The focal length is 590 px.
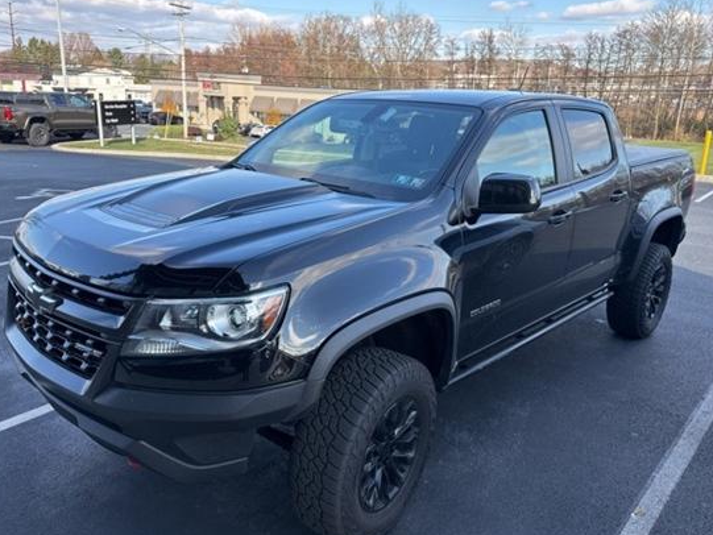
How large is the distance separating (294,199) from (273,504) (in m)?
1.46

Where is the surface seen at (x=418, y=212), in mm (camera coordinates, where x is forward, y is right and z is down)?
(2626, 276, -244)

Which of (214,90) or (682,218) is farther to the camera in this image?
(214,90)

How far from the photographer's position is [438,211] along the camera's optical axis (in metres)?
2.70

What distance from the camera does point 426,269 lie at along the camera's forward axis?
8.42ft

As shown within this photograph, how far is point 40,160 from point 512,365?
16.9 meters

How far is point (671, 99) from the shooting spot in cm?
4117

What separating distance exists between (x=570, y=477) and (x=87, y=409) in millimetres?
2388

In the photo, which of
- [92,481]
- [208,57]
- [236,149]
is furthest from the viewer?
[208,57]

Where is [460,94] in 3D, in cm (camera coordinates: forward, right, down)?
(350, 62, -103)

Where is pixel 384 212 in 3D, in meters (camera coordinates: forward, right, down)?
(2.56, 0.12, -0.24)

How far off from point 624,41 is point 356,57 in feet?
100

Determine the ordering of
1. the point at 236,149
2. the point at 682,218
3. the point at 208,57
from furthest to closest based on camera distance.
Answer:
the point at 208,57 → the point at 236,149 → the point at 682,218

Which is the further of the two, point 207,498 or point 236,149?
point 236,149

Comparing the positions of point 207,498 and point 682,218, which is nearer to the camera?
point 207,498

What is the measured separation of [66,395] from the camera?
2.19 meters

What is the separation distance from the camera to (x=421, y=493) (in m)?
2.98

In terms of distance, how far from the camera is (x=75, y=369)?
221cm

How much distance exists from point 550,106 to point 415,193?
56.4 inches

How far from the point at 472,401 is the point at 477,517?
1.16 metres

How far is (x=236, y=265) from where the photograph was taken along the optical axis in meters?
2.02

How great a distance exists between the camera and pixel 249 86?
6431 cm

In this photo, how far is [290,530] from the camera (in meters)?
2.69
